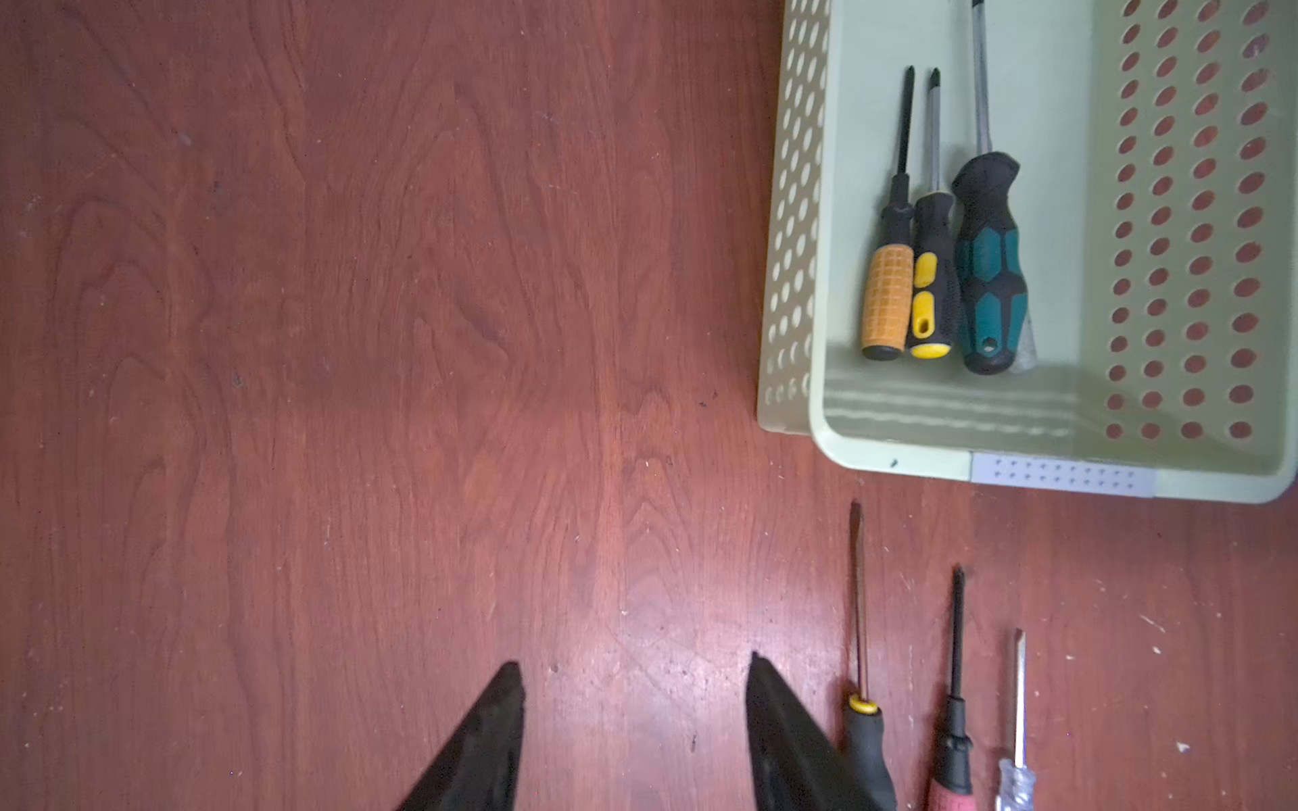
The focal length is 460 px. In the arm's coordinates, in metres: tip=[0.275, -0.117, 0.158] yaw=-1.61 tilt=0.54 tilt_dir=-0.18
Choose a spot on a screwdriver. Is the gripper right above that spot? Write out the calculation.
Screwdriver: at (994, 288)
Where the gripper would land: (610, 538)
Error right in the image ≈ 0.197 m
Error up in the image ≈ 0.122 m
Image right, in the arm's axes = (cos(yaw), sin(yaw)) = (cos(-1.61), sin(-1.61)) = (-0.039, -0.999)
Image up, in the arm's axes = (-sin(yaw), cos(yaw)) = (0.999, -0.039)
Move = error right · image right + error up · image up = 0.197 · (-0.039, -0.999) + 0.122 · (0.999, -0.039) = (0.114, -0.202) m
Target = tip + move = (0.275, -0.117) + (0.114, -0.202) = (0.389, -0.319) m
Length of the move = √(0.114² + (-0.202)²) = 0.232 m
Lined up (within 0.02 m)? 0.232 ≥ 0.02, so no
